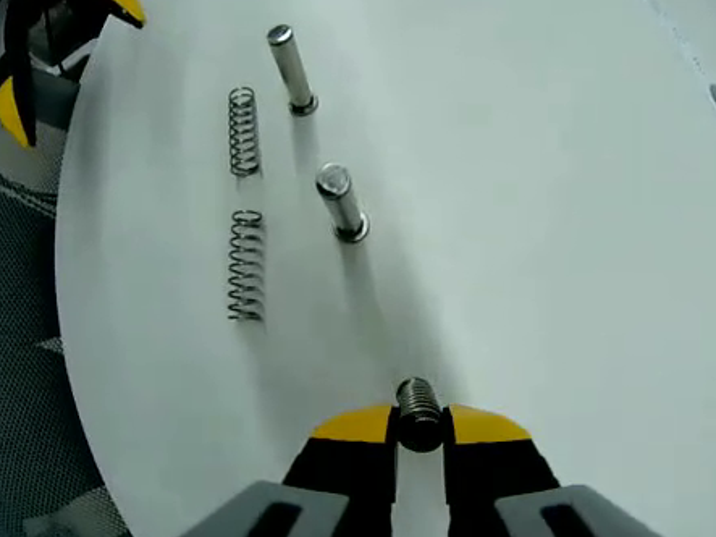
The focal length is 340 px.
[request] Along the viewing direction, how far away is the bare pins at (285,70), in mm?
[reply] 137 mm
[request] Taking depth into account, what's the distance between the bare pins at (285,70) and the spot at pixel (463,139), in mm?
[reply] 97 mm
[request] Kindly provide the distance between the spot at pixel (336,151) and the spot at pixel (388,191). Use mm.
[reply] 35 mm
